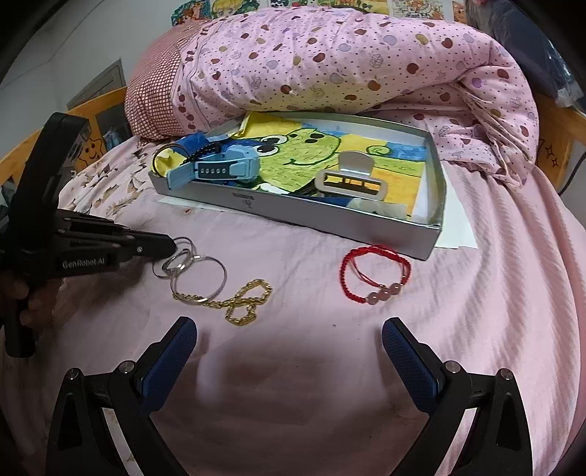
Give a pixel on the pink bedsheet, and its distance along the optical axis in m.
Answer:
[293, 366], 0.112 m

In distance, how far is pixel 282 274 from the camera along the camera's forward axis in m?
0.16

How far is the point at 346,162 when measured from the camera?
0.19 meters

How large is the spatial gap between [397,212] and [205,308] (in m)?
0.15

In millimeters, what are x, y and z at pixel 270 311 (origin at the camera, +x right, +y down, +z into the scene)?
(-12, 36, 138)

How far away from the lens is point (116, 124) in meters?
1.09

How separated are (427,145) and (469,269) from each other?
22.3cm

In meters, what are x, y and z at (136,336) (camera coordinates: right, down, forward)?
(-0.111, 0.059, 0.128)

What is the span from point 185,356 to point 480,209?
0.29 metres

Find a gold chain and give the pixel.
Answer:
(242, 302)

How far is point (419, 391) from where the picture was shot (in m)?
0.06

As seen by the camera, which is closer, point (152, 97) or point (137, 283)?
point (137, 283)

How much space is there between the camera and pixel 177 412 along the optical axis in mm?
93

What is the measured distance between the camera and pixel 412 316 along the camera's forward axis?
12.1cm

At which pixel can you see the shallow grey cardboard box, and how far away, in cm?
[330, 222], 17.2 cm

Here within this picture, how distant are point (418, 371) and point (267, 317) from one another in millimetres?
93

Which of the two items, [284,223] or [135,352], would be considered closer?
[135,352]

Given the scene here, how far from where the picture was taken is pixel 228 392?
0.338ft

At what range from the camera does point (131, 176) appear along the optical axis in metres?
0.34

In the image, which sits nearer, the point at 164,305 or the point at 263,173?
the point at 164,305
